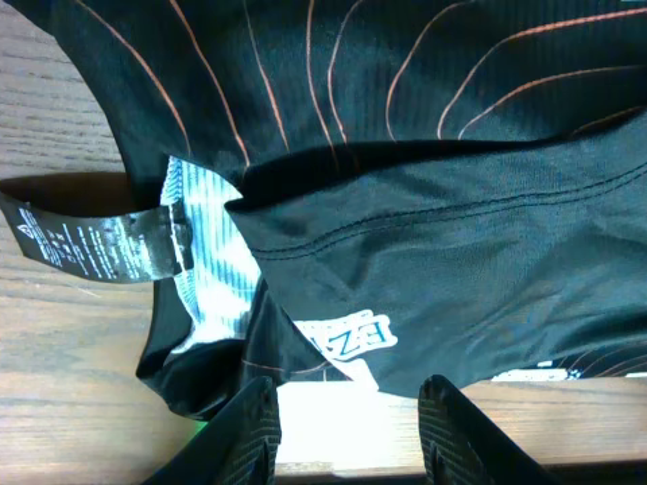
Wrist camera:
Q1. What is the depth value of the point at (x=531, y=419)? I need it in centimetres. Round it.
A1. Approximately 28 centimetres.

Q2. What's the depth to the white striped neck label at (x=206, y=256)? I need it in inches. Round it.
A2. Approximately 6 inches.

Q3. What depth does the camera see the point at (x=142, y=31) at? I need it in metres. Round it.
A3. Approximately 0.10 metres.

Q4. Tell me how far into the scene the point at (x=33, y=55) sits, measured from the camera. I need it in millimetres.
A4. Approximately 111 millimetres.

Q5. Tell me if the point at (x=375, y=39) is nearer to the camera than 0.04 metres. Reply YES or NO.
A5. NO.

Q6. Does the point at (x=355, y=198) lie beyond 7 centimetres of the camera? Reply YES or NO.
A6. YES.

